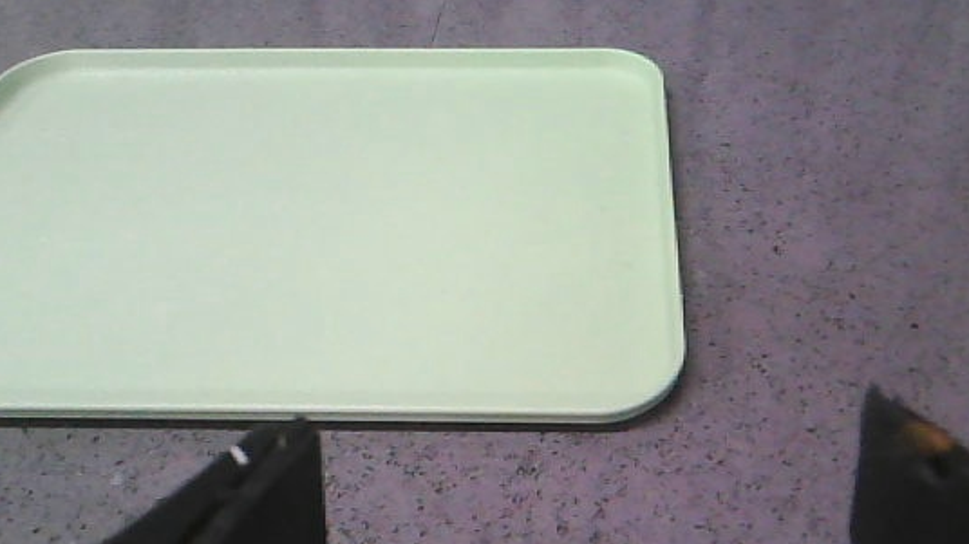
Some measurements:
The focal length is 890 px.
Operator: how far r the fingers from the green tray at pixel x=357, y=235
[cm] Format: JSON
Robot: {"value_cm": 30.6}
